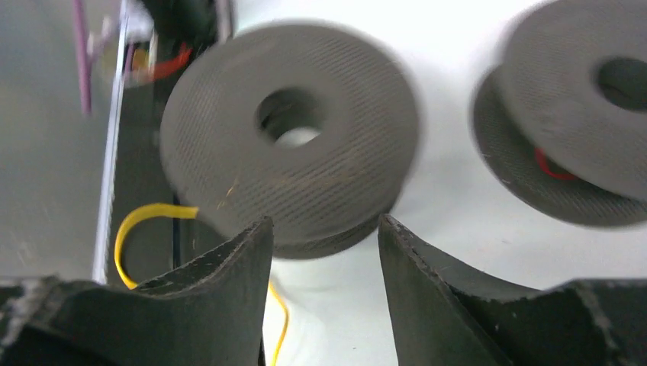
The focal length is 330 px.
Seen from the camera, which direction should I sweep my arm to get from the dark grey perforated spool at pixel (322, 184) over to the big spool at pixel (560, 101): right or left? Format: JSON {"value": "right"}
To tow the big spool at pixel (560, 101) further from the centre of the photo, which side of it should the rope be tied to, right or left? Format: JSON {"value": "right"}
